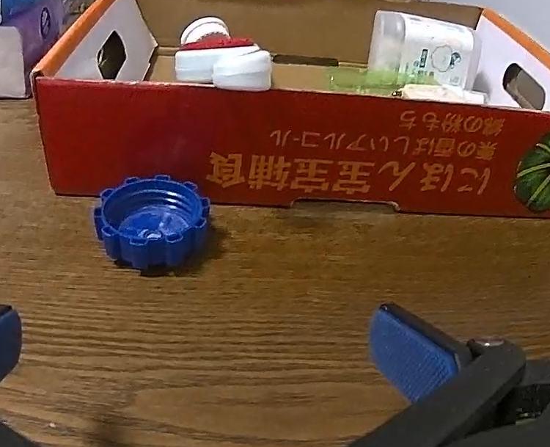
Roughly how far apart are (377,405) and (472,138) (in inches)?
5.80

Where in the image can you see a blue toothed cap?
(152,223)

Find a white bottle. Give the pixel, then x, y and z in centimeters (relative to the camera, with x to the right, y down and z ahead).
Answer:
(422, 50), at (11.5, -12.8, 39.4)

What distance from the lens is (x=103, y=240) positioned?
243 mm

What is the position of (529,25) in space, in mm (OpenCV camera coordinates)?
(669, -483, 1234)

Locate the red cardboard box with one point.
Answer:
(331, 155)

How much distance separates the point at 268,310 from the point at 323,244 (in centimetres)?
5.5

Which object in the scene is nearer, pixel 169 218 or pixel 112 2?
pixel 169 218

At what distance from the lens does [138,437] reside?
18.1cm

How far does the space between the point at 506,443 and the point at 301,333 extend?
6.52 inches

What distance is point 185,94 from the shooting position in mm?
250

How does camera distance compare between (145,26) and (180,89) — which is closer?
(180,89)

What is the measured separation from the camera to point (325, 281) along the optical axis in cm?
25.7

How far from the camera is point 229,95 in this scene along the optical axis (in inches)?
9.91

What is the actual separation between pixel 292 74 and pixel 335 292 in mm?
256

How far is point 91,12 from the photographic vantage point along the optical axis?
0.331 metres

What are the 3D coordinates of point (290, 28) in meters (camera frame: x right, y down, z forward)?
(0.017, -0.170, 0.460)

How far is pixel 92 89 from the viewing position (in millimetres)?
247

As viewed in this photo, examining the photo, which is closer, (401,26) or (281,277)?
(281,277)

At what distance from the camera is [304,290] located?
0.823 ft
